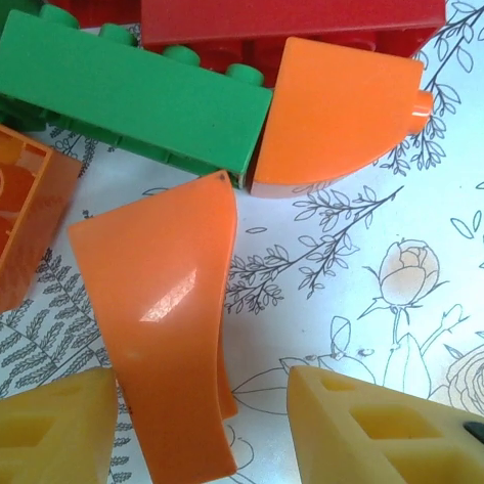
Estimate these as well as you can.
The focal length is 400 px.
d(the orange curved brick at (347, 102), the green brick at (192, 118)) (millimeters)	33
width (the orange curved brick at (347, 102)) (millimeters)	28
